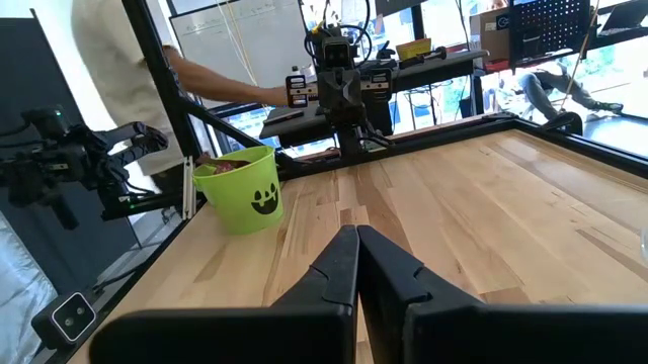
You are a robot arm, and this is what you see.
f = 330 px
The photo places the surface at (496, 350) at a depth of 36 millimetres.
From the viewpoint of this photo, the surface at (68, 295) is 387 millimetres away.
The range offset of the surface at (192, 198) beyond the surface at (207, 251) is 180 millimetres.
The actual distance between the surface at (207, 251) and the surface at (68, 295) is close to 185 millimetres.
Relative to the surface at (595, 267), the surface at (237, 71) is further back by 2870 millimetres.
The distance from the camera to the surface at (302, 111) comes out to 1228 millimetres.
